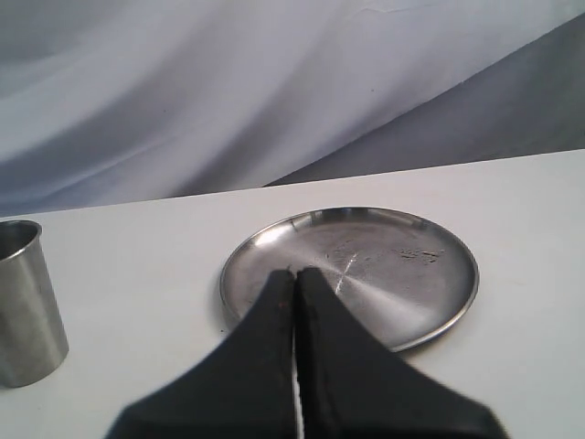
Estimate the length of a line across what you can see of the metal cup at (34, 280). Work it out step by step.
Real size ≈ 13.1 cm
Edge pixels: (34, 222), (34, 382)
Apparent size = 382 - 222 = 160 px
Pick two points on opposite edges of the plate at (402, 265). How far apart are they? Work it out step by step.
Real size ≈ 23.9 cm
Edge pixels: (228, 258), (476, 291)
Apparent size = sqrt((476 - 228)^2 + (291 - 258)^2) = 250 px
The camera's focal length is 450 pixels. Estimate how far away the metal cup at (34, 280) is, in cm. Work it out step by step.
Distance = focal length * real size / apparent size = 450 * 13.1 / 160 = 36.8 cm
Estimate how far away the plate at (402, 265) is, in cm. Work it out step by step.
Distance = focal length * real size / apparent size = 450 * 23.9 / 250 = 43.0 cm
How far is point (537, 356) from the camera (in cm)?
33.8
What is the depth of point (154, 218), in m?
0.631
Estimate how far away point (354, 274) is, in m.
0.433
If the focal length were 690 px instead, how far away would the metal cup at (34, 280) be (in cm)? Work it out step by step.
Distance = focal length * real size / apparent size = 690 * 13.1 / 160 = 56.5 cm
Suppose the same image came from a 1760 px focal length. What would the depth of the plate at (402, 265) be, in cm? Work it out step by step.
Distance = focal length * real size / apparent size = 1760 * 23.9 / 250 = 168.3 cm
